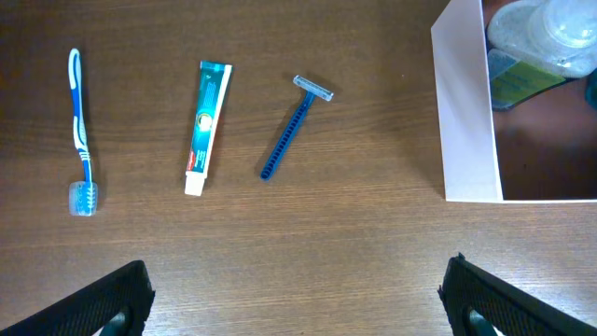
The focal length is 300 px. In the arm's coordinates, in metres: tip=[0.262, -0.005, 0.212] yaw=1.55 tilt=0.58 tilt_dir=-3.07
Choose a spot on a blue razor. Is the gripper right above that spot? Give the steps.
Blue razor: at (315, 91)
Spot straight below the gripper: (309, 227)
Gap right in the picture: about 0.005 m
Gap up in the picture: about 0.141 m
Picture right, in the arm's axes = (cos(yaw), sin(yaw)) = (cos(1.55), sin(1.55)) = (0.021, 1.000)
Picture up, in the arm's axes = (-sin(yaw), cos(yaw)) = (-1.000, 0.021)
Move = gap right * picture right + gap up * picture up = 0.005 * (0.021, 1.000) + 0.141 * (-1.000, 0.021) = (-0.141, 0.008) m
Goal = tip + move = (0.262, -0.005) + (-0.141, 0.008) = (0.121, 0.003) m
Distance to move = sqrt((-0.141)^2 + 0.008^2) = 0.141 m
Lined up (within 0.02 m)? 0.141 >= 0.02, so no
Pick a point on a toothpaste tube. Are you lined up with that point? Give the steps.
Toothpaste tube: at (216, 71)
Spot straight below the gripper: (309, 227)
Gap right in the picture: about -0.103 m
Gap up in the picture: about 0.166 m
Picture right, in the arm's axes = (cos(yaw), sin(yaw)) = (cos(1.55), sin(1.55)) = (0.021, 1.000)
Picture up, in the arm's axes = (-sin(yaw), cos(yaw)) = (-1.000, 0.021)
Move = gap right * picture right + gap up * picture up = -0.103 * (0.021, 1.000) + 0.166 * (-1.000, 0.021) = (-0.168, -0.100) m
Goal = tip + move = (0.262, -0.005) + (-0.168, -0.100) = (0.094, -0.105) m
Distance to move = sqrt((-0.168)^2 + (-0.100)^2) = 0.196 m
Lined up (within 0.02 m)? 0.196 >= 0.02, so no
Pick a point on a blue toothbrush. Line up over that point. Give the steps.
Blue toothbrush: at (84, 188)
Spot straight below the gripper: (309, 227)
Gap right in the picture: about -0.239 m
Gap up in the picture: about 0.037 m
Picture right, in the arm's axes = (cos(yaw), sin(yaw)) = (cos(1.55), sin(1.55)) = (0.021, 1.000)
Picture up, in the arm's axes = (-sin(yaw), cos(yaw)) = (-1.000, 0.021)
Move = gap right * picture right + gap up * picture up = -0.239 * (0.021, 1.000) + 0.037 * (-1.000, 0.021) = (-0.042, -0.238) m
Goal = tip + move = (0.262, -0.005) + (-0.042, -0.238) = (0.220, -0.243) m
Distance to move = sqrt((-0.042)^2 + (-0.238)^2) = 0.242 m
Already lined up (within 0.02 m)? 0.242 >= 0.02, so no
